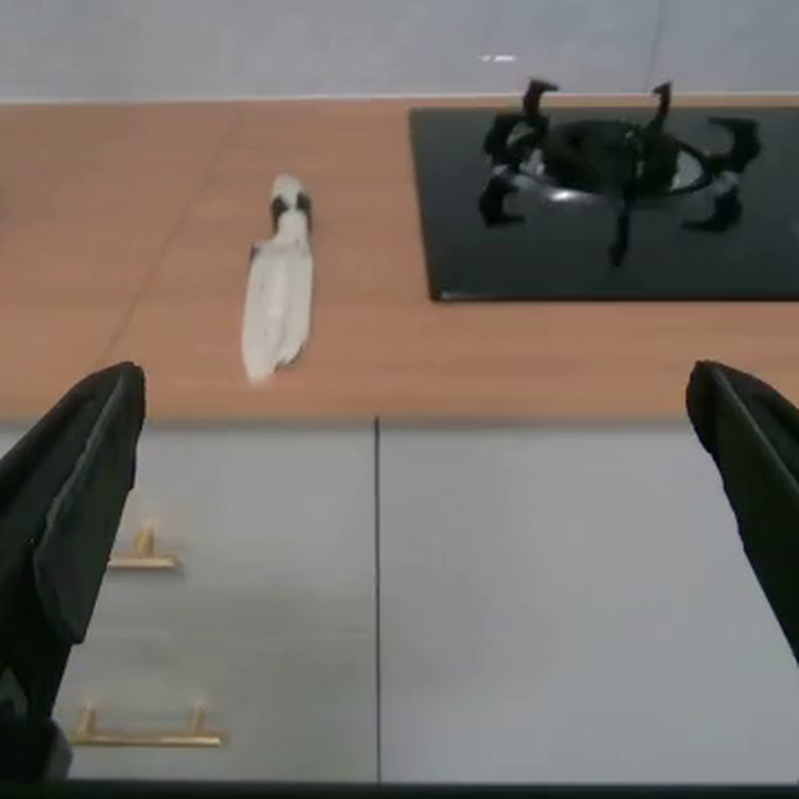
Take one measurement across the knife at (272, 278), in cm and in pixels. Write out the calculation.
Real size ~ 4.6 cm
Endpoints: (247, 277), (314, 281)
Size in the image = sqrt((314 - 247)**2 + (281 - 277)**2) = 67 px
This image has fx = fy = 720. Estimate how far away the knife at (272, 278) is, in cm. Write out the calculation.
Depth = focal length * real size / size in the image = 720 * 4.6 / 67 = 49.4 cm
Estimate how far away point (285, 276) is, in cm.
47.4
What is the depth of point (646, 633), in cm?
56.5
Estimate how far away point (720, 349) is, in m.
0.426
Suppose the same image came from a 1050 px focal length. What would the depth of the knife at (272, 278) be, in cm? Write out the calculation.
Depth = focal length * real size / size in the image = 1050 * 4.6 / 67 = 72.1 cm
